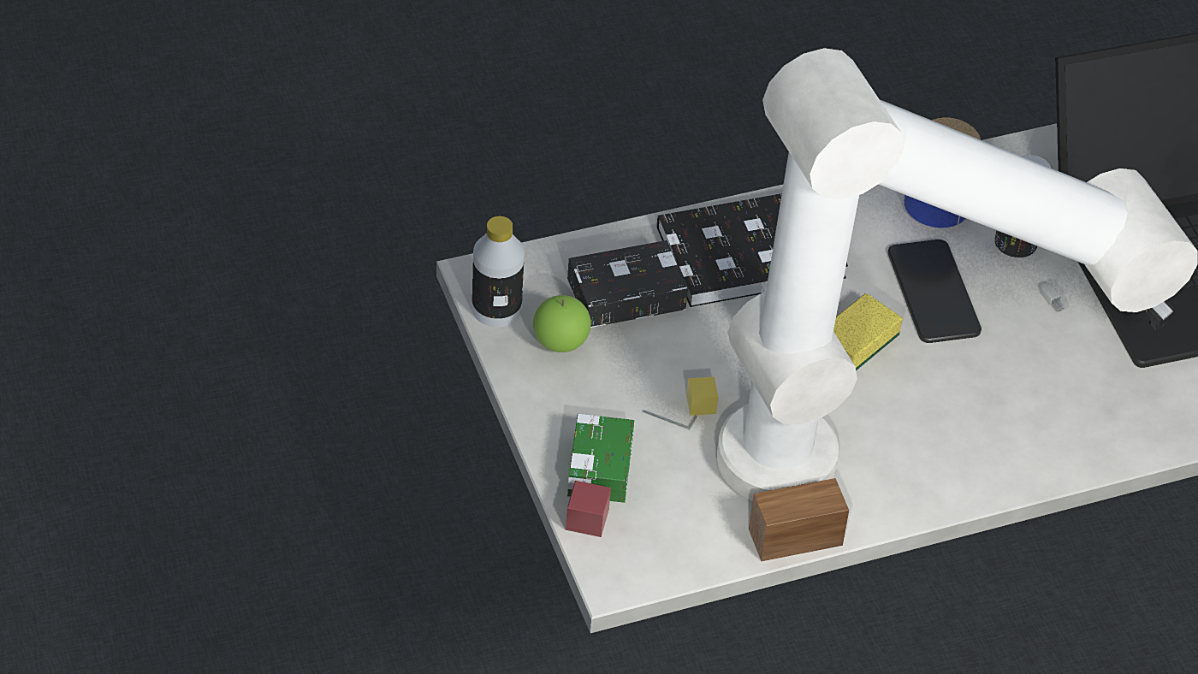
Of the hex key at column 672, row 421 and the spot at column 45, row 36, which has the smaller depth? hex key at column 672, row 421
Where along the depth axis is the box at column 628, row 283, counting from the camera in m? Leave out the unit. 3.54
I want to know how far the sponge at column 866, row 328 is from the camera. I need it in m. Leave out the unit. 3.52
